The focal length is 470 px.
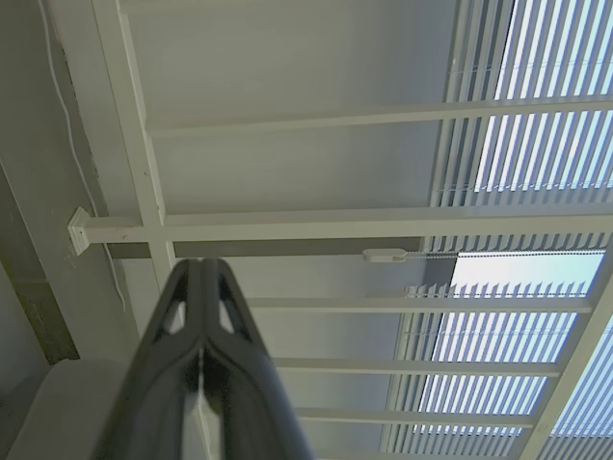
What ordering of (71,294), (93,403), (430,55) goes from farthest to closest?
1. (430,55)
2. (71,294)
3. (93,403)

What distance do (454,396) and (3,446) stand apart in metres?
1.096

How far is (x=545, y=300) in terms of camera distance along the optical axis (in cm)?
109.8

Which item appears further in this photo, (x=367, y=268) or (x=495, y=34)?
(x=367, y=268)

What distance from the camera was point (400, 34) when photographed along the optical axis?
0.929 m

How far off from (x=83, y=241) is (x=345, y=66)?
605 mm

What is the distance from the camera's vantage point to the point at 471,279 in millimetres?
1105

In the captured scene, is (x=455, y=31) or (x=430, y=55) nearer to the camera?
(x=455, y=31)

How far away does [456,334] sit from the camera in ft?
3.919

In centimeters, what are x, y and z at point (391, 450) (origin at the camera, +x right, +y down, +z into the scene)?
(24.8, 65.5, 146.9)

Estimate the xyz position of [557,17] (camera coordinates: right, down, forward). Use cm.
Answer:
(37.3, -32.3, 82.9)

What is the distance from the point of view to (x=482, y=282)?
1109 mm

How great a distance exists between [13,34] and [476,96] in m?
0.763

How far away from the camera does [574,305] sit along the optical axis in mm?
1091

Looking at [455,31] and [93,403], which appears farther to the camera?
[455,31]

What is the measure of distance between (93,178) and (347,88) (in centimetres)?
55.3

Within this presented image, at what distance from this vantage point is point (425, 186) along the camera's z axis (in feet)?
3.365

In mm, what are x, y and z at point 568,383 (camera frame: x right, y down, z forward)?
(576, 347, 1205)

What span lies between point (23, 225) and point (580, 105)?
912mm

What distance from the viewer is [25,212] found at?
662 mm

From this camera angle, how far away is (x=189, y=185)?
107.1cm

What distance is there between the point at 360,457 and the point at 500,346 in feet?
1.780

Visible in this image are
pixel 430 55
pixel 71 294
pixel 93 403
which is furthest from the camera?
pixel 430 55
